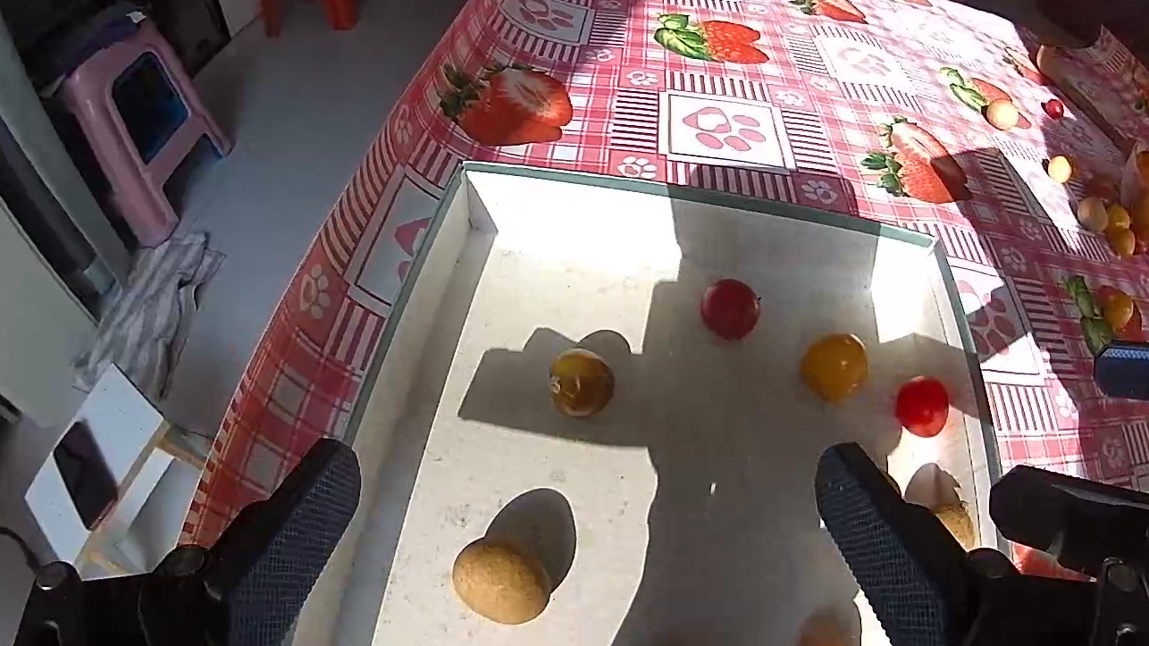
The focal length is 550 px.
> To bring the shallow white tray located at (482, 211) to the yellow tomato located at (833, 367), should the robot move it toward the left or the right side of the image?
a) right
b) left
a) right
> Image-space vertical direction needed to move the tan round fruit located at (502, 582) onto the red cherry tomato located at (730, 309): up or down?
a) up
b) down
a) up
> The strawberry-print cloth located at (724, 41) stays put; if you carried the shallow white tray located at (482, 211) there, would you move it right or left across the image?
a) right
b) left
a) right
